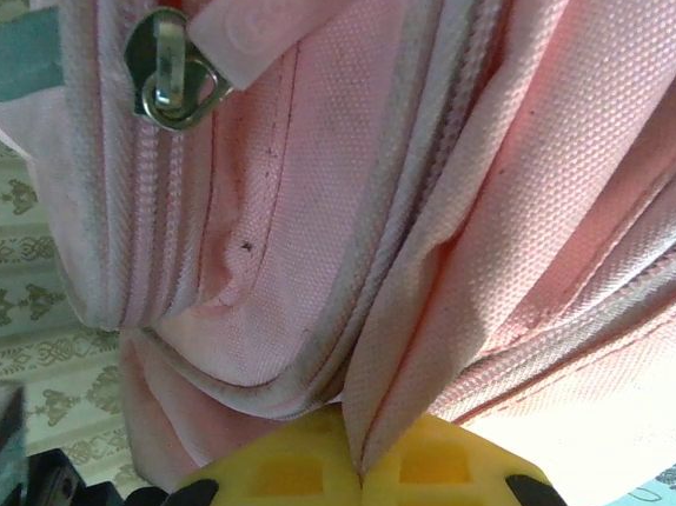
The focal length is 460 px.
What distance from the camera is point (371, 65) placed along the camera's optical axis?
6.1cm

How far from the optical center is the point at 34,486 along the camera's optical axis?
143 mm

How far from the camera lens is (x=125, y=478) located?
0.657 m

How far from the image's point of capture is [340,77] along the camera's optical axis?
6.5 cm

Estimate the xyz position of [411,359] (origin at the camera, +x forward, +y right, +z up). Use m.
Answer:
(0.068, 0.011, -0.016)

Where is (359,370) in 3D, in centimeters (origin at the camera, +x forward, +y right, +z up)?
(7.0, 0.3, -1.8)

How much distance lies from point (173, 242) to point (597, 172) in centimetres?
6.8

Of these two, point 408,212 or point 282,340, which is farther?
point 282,340

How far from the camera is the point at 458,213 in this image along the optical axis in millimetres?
60

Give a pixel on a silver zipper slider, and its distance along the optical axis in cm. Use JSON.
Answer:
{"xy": [169, 73], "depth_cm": 6.3}

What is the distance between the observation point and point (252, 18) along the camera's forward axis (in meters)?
0.061

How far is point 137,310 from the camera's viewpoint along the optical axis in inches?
3.55

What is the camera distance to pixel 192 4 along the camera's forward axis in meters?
0.064

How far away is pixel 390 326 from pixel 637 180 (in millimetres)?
40

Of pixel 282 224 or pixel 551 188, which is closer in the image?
pixel 551 188

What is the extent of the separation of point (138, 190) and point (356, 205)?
0.117 feet

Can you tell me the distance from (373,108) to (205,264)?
0.045 m

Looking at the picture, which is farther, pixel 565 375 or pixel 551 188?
pixel 565 375
